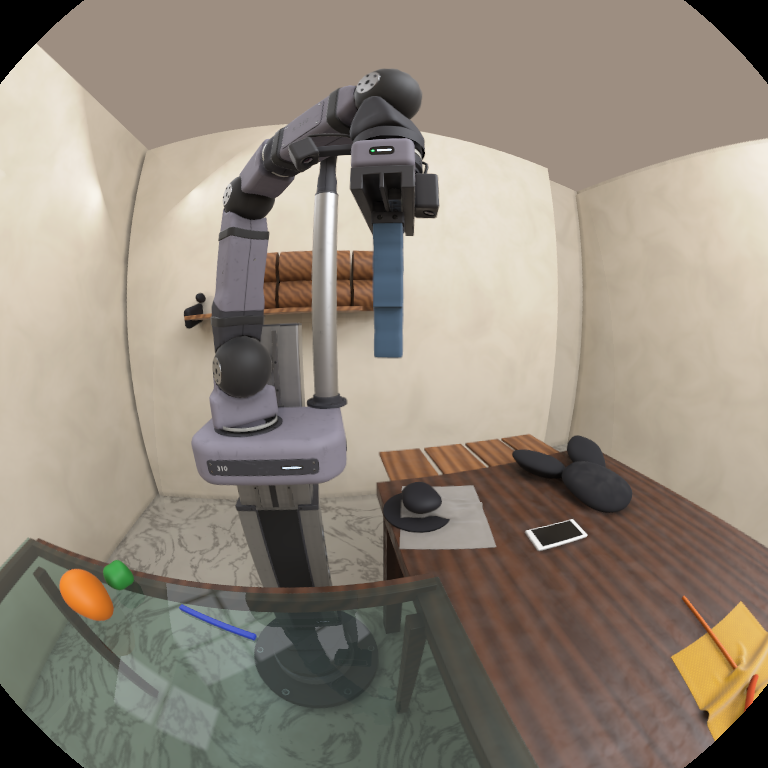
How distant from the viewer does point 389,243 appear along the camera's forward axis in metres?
0.228

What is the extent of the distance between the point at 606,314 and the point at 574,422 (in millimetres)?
1150

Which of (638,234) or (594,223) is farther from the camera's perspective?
(594,223)

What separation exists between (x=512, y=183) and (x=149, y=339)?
2791 mm

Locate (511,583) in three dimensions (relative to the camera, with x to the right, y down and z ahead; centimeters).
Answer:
(24.9, 38.9, 44.3)

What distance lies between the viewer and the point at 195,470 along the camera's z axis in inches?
67.22

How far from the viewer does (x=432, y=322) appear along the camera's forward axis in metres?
1.820

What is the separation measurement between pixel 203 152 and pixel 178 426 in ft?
6.159

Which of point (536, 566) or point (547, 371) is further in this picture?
point (547, 371)

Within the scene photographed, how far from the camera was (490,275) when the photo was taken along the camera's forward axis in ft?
6.001

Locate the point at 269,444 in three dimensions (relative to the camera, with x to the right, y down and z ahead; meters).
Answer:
(-0.175, 0.093, 0.420)

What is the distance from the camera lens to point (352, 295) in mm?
1587

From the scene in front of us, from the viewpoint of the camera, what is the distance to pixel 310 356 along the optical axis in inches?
67.64

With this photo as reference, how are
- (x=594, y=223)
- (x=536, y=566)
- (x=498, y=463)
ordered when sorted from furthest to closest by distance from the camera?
(x=594, y=223) → (x=498, y=463) → (x=536, y=566)

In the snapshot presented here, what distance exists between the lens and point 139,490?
1458 millimetres

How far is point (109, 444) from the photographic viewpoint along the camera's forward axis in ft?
3.977

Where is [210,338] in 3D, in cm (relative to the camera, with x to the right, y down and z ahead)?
(-106.1, -27.8, 156.8)

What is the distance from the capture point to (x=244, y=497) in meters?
0.636

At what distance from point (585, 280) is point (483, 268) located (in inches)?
55.57

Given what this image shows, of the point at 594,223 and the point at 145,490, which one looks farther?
the point at 594,223

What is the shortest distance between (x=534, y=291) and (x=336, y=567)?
2.218 metres

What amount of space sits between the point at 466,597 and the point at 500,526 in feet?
0.798

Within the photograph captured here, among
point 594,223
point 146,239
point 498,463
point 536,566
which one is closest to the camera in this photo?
point 536,566
